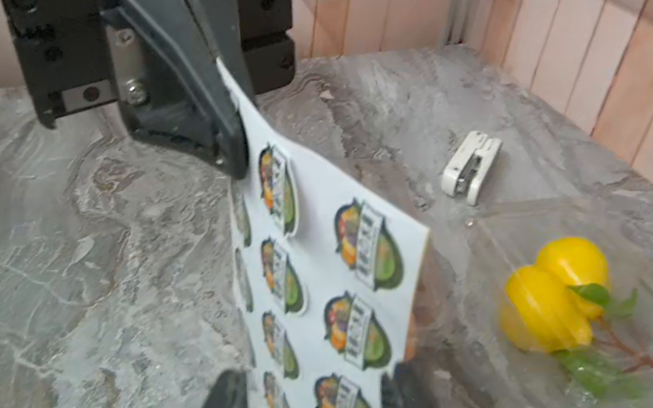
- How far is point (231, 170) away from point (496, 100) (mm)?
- 696 mm
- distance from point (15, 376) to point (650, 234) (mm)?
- 585 mm
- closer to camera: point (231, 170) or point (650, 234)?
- point (231, 170)
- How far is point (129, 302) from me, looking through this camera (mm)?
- 467 mm
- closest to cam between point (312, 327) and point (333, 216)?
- point (333, 216)
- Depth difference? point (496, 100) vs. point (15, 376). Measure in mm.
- 365 mm
